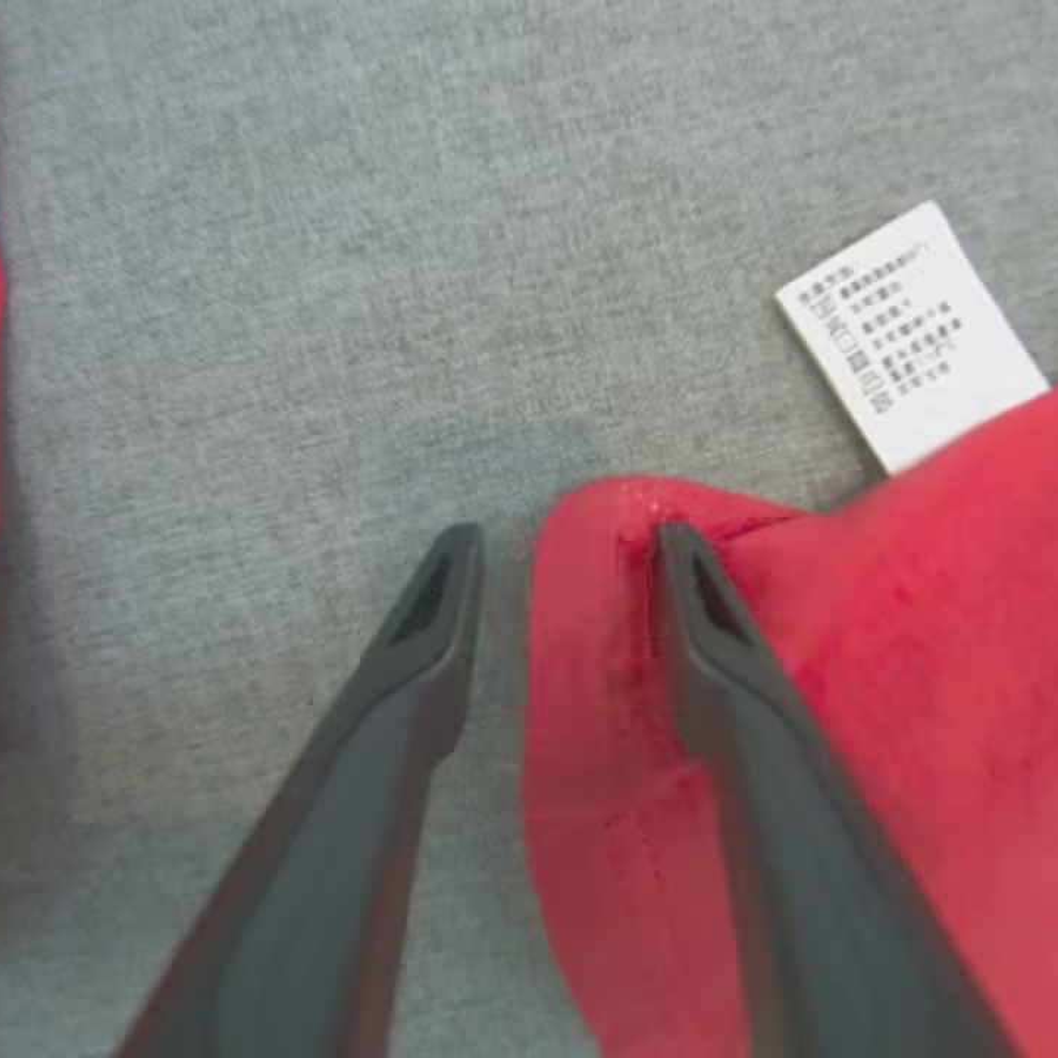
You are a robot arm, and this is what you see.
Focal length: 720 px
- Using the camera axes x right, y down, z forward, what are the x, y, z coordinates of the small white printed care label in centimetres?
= 5.0, -2.8, 10.5
